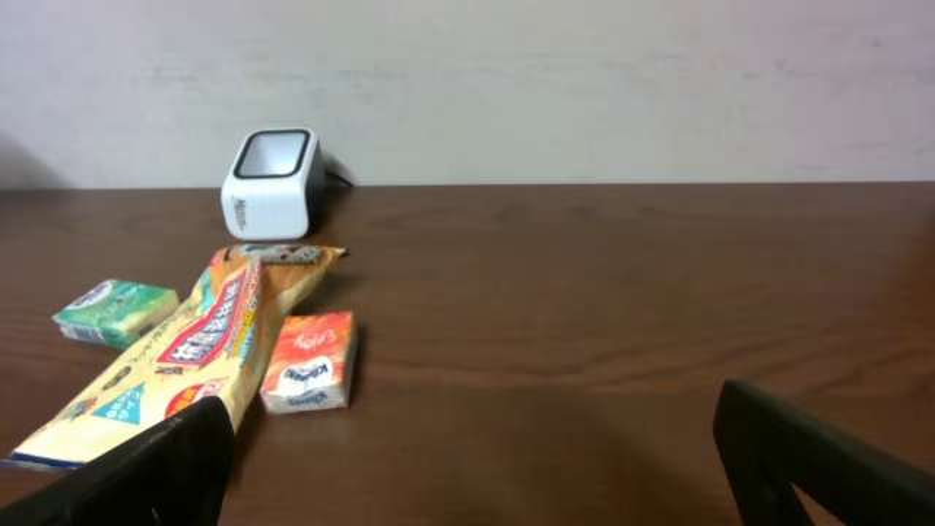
If this image were split down the middle into two tiles, which tile would hold the white barcode scanner at [273, 183], left or right? -> left
Which way should the camera pan to bring the yellow snack bag at [199, 358] to the middle of the frame: left or right? -> left
